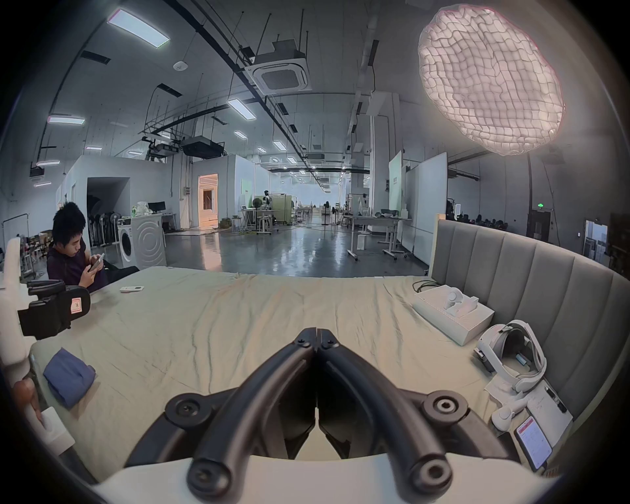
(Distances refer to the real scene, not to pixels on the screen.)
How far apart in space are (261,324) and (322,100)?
7327 mm

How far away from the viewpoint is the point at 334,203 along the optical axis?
7.118m

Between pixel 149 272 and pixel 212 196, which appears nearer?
pixel 149 272

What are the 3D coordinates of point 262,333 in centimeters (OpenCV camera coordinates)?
(-16.4, 25.6, 53.8)

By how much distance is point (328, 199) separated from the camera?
7100 mm

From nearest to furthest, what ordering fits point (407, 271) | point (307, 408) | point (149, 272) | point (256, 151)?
point (307, 408) → point (149, 272) → point (407, 271) → point (256, 151)

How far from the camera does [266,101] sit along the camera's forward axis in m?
4.066

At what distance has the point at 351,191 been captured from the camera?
6.970m

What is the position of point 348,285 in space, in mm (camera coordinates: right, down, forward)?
(173, 168, 927)

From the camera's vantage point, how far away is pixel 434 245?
3.179 ft

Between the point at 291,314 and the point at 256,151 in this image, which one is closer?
the point at 291,314

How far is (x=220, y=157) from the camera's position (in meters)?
6.389

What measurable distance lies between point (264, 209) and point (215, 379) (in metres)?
6.810

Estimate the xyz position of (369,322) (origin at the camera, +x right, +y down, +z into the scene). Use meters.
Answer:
(0.192, 0.245, 0.610)

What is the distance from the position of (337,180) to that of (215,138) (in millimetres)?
5347

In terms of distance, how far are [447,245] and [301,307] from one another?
798 mm

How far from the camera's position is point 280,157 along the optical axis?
7.295 metres

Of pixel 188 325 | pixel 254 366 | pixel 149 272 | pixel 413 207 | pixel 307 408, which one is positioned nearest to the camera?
pixel 307 408

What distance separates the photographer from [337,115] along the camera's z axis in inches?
229.93

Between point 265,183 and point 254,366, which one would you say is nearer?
point 254,366

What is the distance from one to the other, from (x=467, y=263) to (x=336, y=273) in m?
1.948

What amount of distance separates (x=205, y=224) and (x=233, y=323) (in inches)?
305.02

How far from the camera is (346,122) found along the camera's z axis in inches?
240.53
